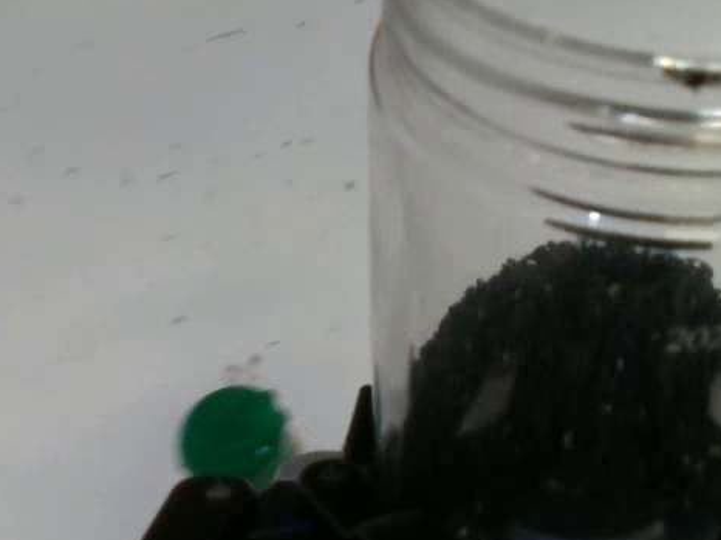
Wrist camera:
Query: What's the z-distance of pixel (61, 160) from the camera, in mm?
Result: 576 mm.
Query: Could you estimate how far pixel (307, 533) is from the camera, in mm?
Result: 129 mm.
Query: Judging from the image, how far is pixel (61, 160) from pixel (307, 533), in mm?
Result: 491 mm.
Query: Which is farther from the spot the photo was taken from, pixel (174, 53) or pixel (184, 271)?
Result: Pixel (174, 53).
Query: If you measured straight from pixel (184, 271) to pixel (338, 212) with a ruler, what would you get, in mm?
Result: 87 mm.
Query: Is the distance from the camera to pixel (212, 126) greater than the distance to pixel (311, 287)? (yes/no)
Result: Yes.
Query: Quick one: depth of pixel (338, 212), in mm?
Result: 497 mm.
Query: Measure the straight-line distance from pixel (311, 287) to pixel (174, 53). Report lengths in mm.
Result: 235 mm.
